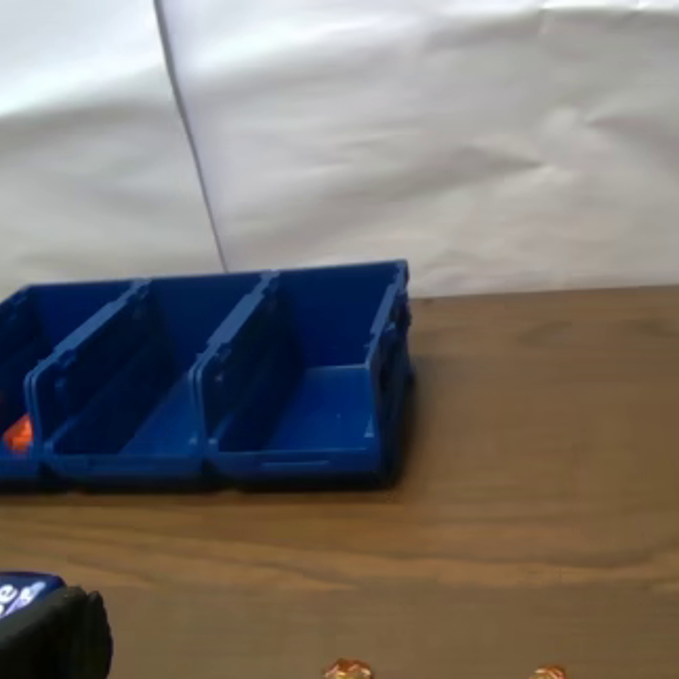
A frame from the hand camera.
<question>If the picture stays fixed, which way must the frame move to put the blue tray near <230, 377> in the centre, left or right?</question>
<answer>left</answer>
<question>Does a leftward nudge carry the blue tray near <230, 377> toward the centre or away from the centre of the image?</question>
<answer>away from the centre</answer>
